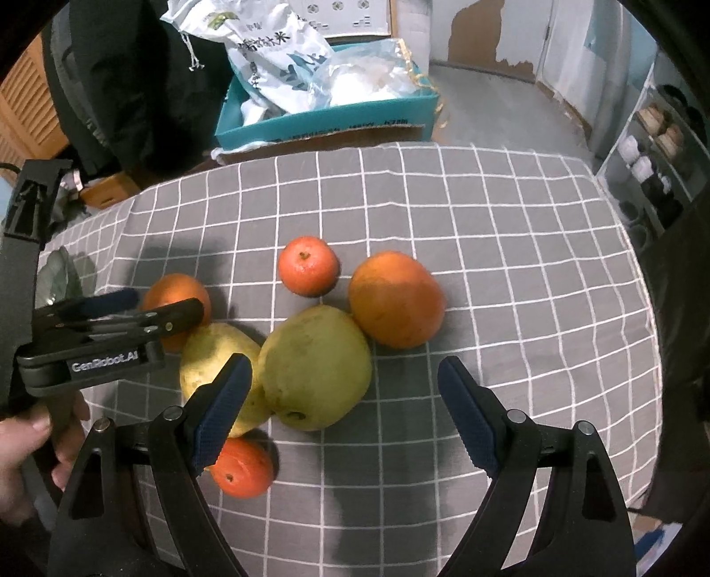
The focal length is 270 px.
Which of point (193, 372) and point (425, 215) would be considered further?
point (425, 215)

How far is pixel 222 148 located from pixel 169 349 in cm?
34.0

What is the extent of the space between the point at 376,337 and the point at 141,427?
13.1cm

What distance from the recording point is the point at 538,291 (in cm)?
19.3

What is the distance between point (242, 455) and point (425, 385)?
0.134 m

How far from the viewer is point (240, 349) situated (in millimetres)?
159

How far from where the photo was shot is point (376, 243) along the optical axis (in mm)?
226

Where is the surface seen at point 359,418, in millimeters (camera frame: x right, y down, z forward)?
(11, 93, 178)

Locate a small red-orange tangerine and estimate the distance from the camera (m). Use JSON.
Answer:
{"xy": [309, 266], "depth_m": 0.187}

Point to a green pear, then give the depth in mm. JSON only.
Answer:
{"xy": [315, 363], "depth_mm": 137}

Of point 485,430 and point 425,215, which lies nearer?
point 485,430

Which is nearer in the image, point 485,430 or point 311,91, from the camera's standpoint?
point 485,430

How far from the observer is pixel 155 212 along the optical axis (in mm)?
256

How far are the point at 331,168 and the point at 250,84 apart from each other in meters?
0.301

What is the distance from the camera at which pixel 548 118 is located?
2.736 feet

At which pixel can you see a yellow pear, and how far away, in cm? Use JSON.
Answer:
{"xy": [213, 359], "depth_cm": 14.6}

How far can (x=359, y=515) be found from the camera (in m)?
0.138

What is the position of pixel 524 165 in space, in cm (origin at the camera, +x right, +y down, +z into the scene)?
(19.4, -13.0, 22.5)

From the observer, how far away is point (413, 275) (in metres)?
0.155

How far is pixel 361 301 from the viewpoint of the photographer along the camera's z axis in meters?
0.161
